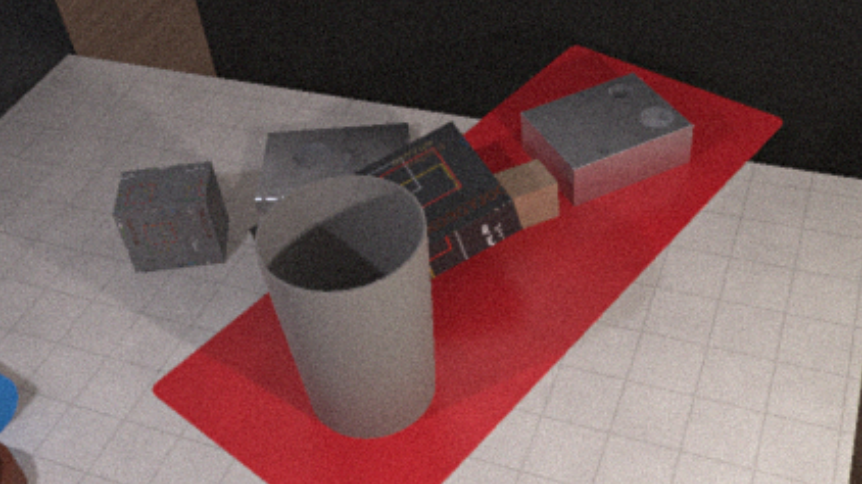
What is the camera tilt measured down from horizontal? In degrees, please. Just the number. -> 43
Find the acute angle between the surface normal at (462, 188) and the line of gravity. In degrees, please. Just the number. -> 12
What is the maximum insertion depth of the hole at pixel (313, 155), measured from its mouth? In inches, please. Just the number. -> 0.4
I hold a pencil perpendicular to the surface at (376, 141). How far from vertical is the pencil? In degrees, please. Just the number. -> 0
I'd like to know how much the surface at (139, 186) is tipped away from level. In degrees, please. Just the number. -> 0
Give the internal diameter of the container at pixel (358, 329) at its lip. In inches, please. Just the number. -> 4.8
